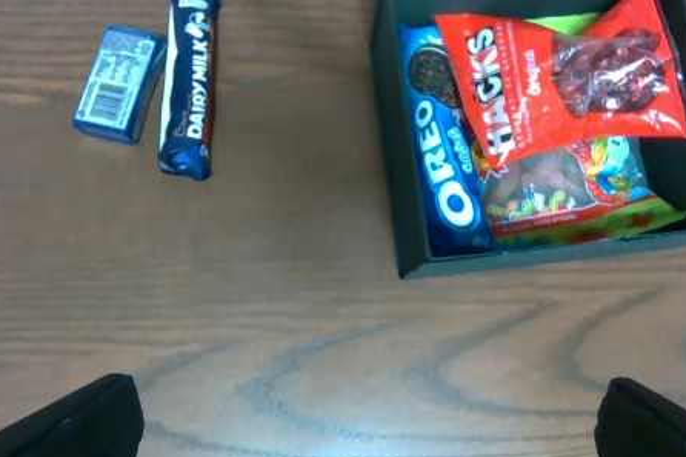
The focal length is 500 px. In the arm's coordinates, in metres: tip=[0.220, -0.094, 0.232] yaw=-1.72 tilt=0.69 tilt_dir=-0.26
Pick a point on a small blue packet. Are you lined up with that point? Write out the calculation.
Small blue packet: pixel (196, 3)
Where the gripper would land if lowered vertically: (330, 361)
Gap right in the picture ~ -0.101 m
Gap up in the picture ~ 0.245 m
Picture right, in the arm's axes = (cos(yaw), sin(yaw)) = (cos(-1.72), sin(-1.72)) = (-0.149, -0.989)
Picture up, in the arm's axes = (-sin(yaw), cos(yaw)) = (0.989, -0.149)
Move = gap right * picture right + gap up * picture up = -0.101 * (-0.149, -0.989) + 0.245 * (0.989, -0.149) = (0.257, 0.063) m
Goal = tip + move = (0.220, -0.094) + (0.257, 0.063) = (0.477, -0.031) m
Length of the move = sqrt(0.257**2 + 0.063**2) = 0.265 m
Lined up (within 0.02 m)? 0.265 >= 0.02, so no
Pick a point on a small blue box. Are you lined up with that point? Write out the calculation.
Small blue box: pixel (117, 94)
Where the gripper would land if lowered vertically: (330, 361)
Gap right in the picture ~ -0.148 m
Gap up in the picture ~ 0.174 m
Picture right, in the arm's axes = (cos(yaw), sin(yaw)) = (cos(-1.72), sin(-1.72)) = (-0.149, -0.989)
Picture up, in the arm's axes = (-sin(yaw), cos(yaw)) = (0.989, -0.149)
Move = gap right * picture right + gap up * picture up = -0.148 * (-0.149, -0.989) + 0.174 * (0.989, -0.149) = (0.194, 0.120) m
Goal = tip + move = (0.220, -0.094) + (0.194, 0.120) = (0.414, 0.026) m
Length of the move = sqrt(0.194**2 + 0.120**2) = 0.228 m
Lined up (within 0.02 m)? 0.228 >= 0.02, so no
